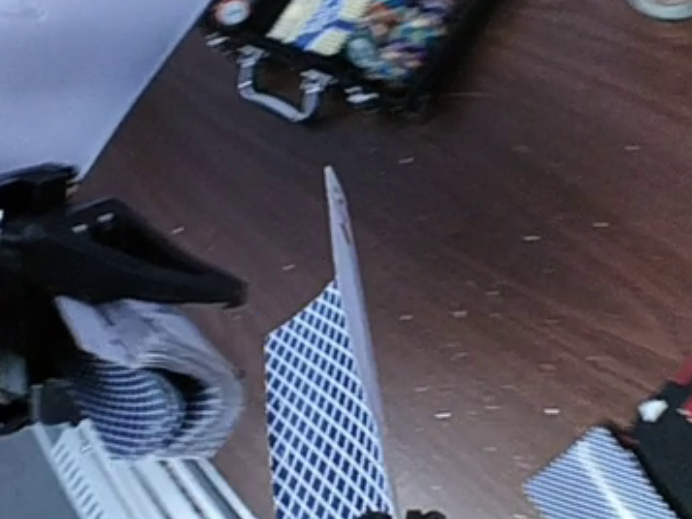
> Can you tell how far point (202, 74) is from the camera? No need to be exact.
26in or so.
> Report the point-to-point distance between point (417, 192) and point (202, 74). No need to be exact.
Estimated: 12in.
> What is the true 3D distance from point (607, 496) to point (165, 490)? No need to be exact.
I get 14in.
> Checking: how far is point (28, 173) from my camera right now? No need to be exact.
The camera is 9in from point (28, 173).
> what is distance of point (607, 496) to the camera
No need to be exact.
Roughly 14in.
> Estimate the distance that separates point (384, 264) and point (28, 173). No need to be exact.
Approximately 11in.
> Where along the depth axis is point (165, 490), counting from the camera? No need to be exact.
20in, roughly.
